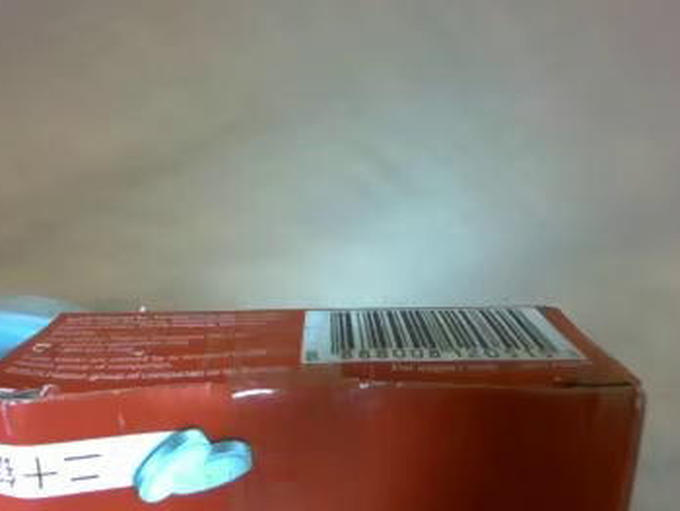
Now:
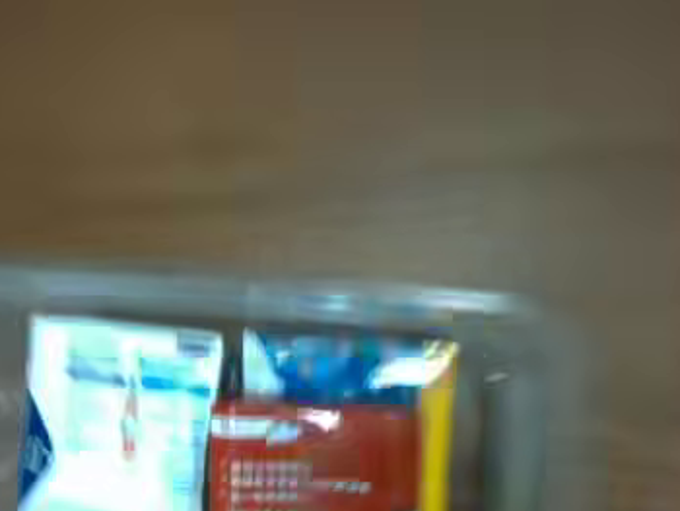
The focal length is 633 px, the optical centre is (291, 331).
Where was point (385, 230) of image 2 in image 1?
[92, 257]
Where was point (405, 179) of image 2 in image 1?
[96, 209]
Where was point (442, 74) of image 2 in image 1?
[100, 109]
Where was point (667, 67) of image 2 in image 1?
[276, 38]
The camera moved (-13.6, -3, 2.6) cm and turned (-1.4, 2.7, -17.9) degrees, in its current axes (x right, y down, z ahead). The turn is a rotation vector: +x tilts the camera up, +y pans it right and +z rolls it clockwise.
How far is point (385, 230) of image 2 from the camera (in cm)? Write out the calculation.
Same point in image 1: (92, 257)
Lens distortion: small
With the camera's turn undone = (92, 257) rotated by (1.4, -2.7, 17.9) degrees = (94, 177)
Shift in x = 94 - 385 = -291 px
Pixels from centre = 94 - 291 = -197 px
Depth = (focal length * move right - pixels from centre * move ahead) / shift = (633 * (-13.6) - (-197) * 2.6) / (-291) = (-8608.8 - (-512.2)) / (-291) = -8096.6 / (-291) = 27.8 cm
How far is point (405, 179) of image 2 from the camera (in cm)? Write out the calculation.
Same point in image 1: (96, 209)
Lens distortion: small
With the camera's turn undone = (96, 209) rotated by (1.4, -2.7, 17.9) degrees = (113, 131)
Shift in x = 113 - 405 = -292 px
Pixels from centre = 113 - 291 = -178 px
Depth = (focal length * move right - pixels from centre * move ahead) / shift = (633 * (-13.6) - (-178) * 2.6) / (-292) = (-8608.8 - (-462.8)) / (-292) = -8146 / (-292) = 27.9 cm
